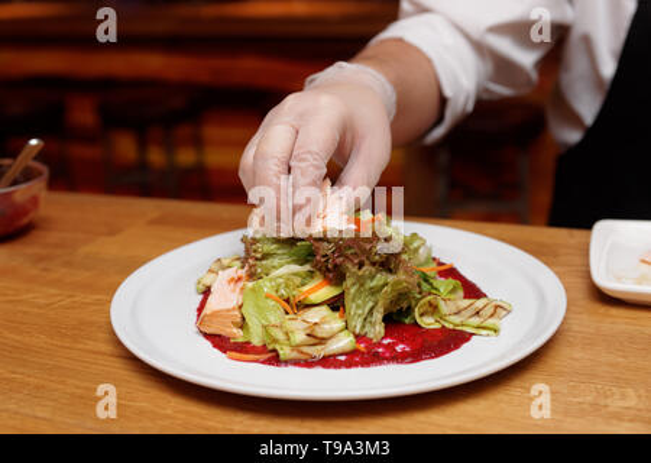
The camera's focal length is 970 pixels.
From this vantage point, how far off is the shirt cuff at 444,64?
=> 921mm
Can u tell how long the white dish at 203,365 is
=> 289mm
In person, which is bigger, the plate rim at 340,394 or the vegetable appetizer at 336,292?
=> the plate rim
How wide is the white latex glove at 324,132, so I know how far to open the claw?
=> 82mm
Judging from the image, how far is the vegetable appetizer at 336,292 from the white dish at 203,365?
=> 108mm
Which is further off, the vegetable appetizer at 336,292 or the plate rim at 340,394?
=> the vegetable appetizer
